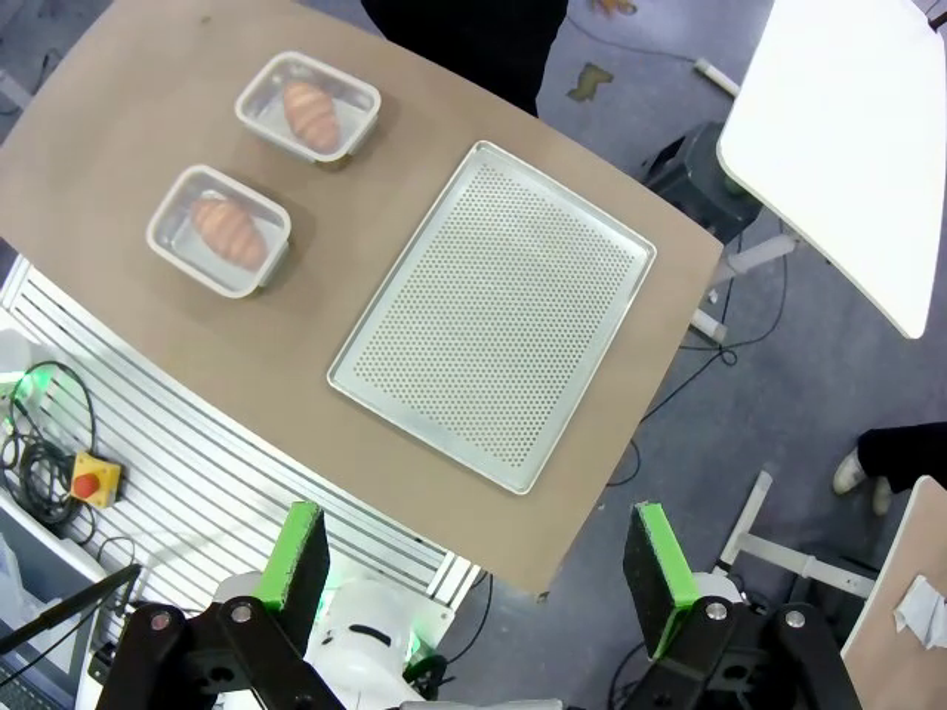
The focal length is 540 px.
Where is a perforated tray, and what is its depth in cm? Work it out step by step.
Pixel: (481, 339)
Opposite edges: (423, 440), (571, 192)
Span in pixels = √((571 − 423)² + (440 − 192)²) = 289 px
Real span ≈ 40.7 cm
Depth = focal length × real span ÷ span in pixels = 540 × 40.7 ÷ 289 = 76.0 cm
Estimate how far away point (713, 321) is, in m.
1.669
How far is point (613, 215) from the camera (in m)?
0.751
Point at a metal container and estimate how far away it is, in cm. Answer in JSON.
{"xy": [175, 240], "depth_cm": 66.5}
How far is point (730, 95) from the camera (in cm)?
179.9
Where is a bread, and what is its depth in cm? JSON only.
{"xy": [307, 104], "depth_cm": 70.8}
